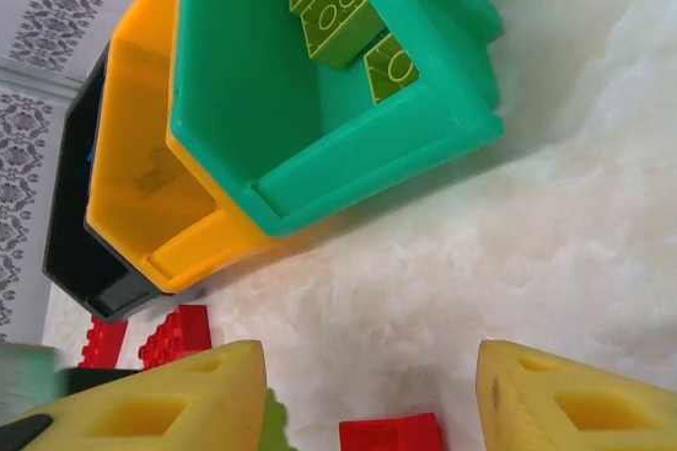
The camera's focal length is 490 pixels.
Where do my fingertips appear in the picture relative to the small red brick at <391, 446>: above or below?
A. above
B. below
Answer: A. above
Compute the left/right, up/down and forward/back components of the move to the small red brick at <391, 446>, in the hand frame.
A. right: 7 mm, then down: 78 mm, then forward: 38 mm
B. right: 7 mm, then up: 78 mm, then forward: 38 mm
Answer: A. right: 7 mm, then down: 78 mm, then forward: 38 mm
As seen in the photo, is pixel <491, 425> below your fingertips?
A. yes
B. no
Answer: A. yes
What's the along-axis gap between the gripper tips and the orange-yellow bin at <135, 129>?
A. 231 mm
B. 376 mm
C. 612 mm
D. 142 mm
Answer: A. 231 mm
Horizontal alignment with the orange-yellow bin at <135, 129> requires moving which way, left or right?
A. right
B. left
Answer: B. left
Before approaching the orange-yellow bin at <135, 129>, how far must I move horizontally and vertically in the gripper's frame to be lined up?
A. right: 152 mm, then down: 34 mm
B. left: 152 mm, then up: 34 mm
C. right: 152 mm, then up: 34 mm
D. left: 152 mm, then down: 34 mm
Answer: D. left: 152 mm, then down: 34 mm
